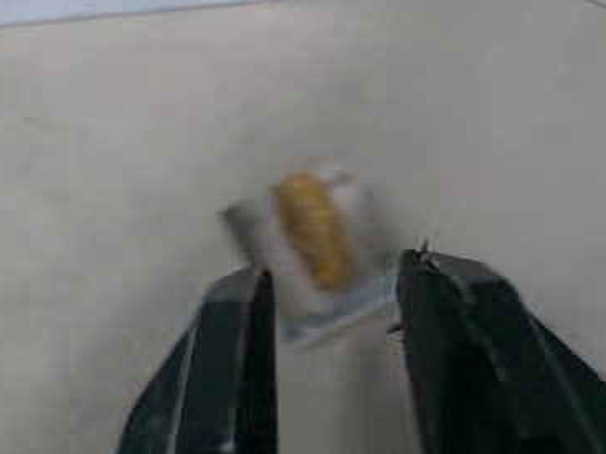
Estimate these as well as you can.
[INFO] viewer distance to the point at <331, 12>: 18.0 cm.
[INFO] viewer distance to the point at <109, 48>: 17.5 cm.
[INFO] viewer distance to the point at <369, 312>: 13.1 cm.
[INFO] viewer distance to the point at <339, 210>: 13.3 cm.
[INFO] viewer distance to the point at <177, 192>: 14.9 cm.
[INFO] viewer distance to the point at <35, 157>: 15.5 cm.
